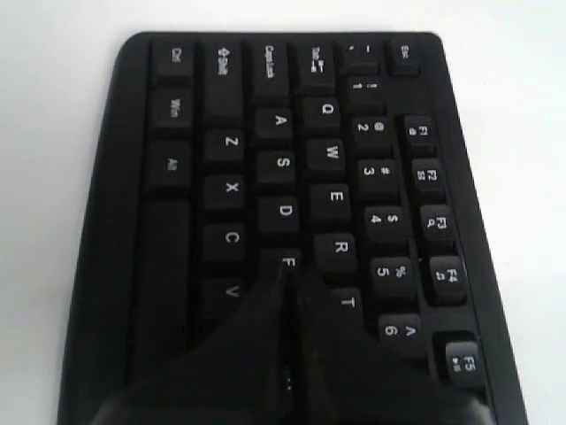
Tell me how the hand must move, in its own frame, to be at the keyboard at 177,186. Answer in cm.
Answer: About 3.8 centimeters to the left, 2.2 centimeters up and 4.5 centimeters forward.
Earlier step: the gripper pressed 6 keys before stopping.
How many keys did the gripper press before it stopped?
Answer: The gripper pressed 6 keys before it stopped.
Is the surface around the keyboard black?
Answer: No, it's white.
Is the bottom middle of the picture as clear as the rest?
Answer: No, a dark, blurry shape covers the bottom middle, while the rest is clearer.
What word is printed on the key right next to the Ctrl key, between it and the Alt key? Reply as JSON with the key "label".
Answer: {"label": "Win"}
